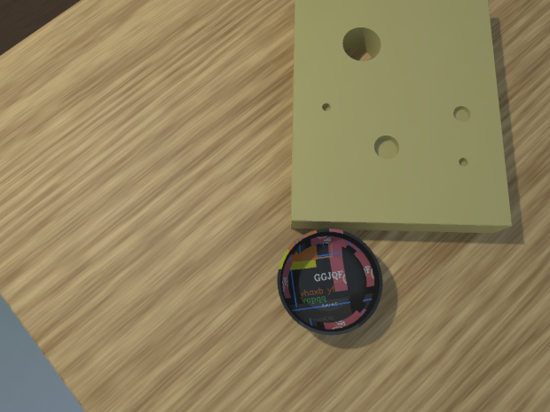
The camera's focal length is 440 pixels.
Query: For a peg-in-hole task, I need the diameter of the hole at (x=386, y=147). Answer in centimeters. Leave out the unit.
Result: 2.1
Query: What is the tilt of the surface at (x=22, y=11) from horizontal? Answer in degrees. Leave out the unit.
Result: 90
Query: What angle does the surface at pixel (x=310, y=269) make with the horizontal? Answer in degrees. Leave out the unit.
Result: 0
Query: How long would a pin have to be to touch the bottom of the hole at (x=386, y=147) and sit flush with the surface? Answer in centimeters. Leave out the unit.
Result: 0.7
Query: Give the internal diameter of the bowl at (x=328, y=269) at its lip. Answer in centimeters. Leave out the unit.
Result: 7.5
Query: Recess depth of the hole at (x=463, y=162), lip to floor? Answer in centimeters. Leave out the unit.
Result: 0.5
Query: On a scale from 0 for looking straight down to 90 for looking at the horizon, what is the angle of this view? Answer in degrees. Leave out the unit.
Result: 14
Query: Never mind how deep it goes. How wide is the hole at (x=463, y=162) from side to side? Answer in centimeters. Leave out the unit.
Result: 0.7
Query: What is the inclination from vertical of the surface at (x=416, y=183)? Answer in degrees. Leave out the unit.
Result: 90
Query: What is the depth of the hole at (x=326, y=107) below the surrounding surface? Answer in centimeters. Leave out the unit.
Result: 0.5
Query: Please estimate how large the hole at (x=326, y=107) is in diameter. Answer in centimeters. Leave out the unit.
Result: 0.7
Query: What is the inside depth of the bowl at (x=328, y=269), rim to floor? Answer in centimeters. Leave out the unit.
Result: 2.5
